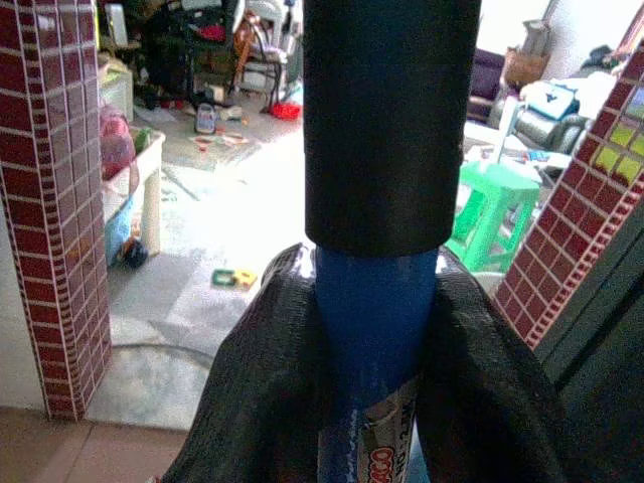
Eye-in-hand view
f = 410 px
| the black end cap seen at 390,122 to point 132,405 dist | 40 in |
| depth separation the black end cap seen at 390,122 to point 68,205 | 23 in |
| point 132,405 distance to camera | 35 in |
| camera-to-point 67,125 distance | 23 in |
